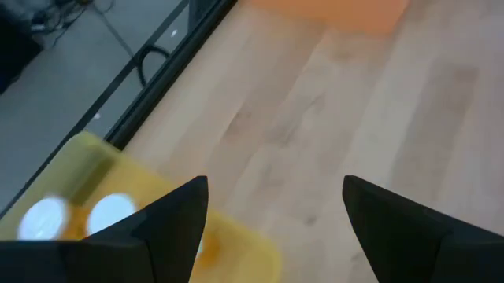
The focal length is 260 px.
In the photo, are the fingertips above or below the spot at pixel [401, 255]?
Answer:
above
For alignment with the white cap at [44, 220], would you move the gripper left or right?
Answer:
left
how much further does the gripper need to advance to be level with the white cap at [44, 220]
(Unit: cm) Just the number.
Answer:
9.5
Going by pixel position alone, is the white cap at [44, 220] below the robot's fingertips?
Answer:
yes
